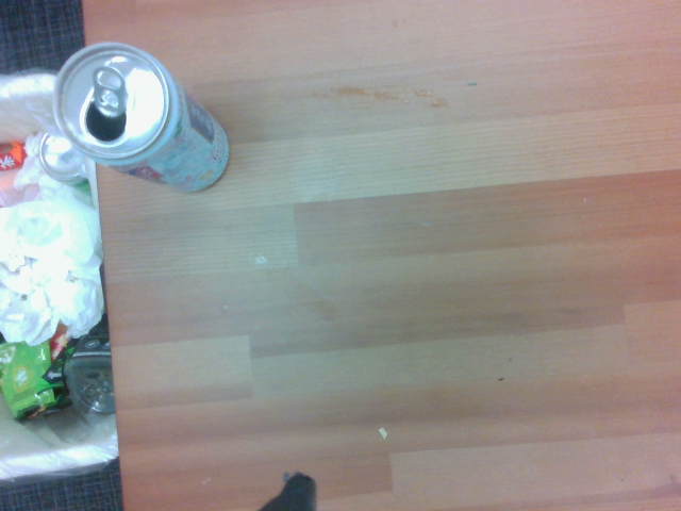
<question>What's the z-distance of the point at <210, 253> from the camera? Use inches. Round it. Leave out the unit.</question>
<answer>17</answer>
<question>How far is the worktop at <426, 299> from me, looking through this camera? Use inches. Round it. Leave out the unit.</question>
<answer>17</answer>
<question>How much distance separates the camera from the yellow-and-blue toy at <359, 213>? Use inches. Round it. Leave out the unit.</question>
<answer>no yellow-and-blue toy in this image</answer>
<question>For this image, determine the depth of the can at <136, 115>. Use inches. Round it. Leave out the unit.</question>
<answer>12</answer>
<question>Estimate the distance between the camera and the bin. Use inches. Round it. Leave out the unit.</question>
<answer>20</answer>
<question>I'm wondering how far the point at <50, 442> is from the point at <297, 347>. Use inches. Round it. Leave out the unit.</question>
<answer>10</answer>
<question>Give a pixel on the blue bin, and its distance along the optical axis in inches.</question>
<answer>not found</answer>
